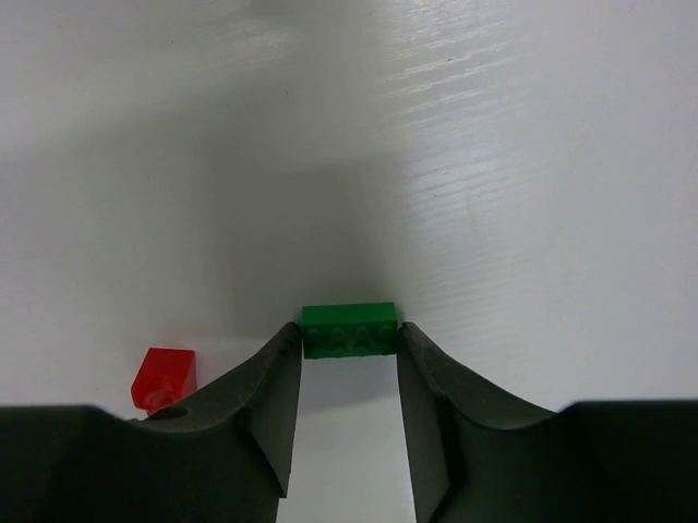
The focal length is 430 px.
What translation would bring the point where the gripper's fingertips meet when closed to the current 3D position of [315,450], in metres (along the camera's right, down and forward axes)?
(-0.015, 0.059, 0.039)

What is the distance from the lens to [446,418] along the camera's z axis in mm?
72

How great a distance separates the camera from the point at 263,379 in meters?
0.092

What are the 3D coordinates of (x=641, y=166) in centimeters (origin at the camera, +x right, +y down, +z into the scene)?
(8.6, -2.9, 12.6)

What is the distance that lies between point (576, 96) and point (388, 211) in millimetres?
59

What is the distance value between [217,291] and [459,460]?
0.321 feet

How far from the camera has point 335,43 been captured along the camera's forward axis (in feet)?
0.337

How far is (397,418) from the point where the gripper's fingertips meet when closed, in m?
0.056

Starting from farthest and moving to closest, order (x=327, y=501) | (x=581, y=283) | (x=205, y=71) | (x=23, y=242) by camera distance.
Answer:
(x=327, y=501)
(x=581, y=283)
(x=23, y=242)
(x=205, y=71)

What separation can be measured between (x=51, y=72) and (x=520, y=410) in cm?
12.6

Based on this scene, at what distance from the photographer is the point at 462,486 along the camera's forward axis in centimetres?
6.3

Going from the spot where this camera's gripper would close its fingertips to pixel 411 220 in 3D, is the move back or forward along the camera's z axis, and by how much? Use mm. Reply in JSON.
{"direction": "back", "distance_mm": 18}

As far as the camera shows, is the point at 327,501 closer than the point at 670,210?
No

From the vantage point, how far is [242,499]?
0.067 meters

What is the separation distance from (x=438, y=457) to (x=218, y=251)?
0.087m

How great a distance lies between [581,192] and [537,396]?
9.2 cm

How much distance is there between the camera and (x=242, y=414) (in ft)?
0.235

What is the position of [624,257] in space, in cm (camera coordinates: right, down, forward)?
(9.2, -0.2, 14.4)

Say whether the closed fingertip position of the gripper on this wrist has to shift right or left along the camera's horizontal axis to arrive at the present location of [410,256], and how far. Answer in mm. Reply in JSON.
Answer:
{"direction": "right", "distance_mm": 20}

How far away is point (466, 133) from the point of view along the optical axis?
117 millimetres

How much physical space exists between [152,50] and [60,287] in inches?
3.13

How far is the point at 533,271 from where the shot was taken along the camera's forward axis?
5.68 inches

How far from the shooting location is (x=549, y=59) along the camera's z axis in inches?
4.26

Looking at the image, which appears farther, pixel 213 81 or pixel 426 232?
pixel 426 232

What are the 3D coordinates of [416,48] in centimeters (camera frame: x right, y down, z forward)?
(1.5, -5.3, 10.5)

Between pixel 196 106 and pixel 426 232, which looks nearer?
pixel 196 106

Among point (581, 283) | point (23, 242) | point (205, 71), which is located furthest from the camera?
point (581, 283)
